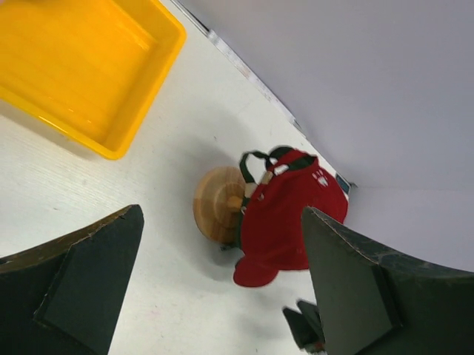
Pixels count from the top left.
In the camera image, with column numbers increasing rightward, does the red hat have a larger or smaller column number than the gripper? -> Larger
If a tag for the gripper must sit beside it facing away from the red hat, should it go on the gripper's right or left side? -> Left
